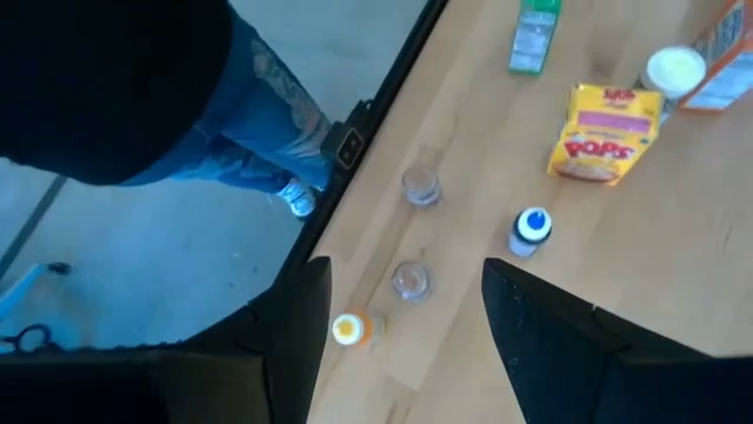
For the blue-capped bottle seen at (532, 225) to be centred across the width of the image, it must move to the left.
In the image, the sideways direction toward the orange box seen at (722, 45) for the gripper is right.
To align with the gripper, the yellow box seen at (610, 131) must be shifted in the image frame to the left.
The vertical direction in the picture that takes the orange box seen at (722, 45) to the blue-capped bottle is down.
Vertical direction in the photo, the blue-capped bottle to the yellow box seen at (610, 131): up.
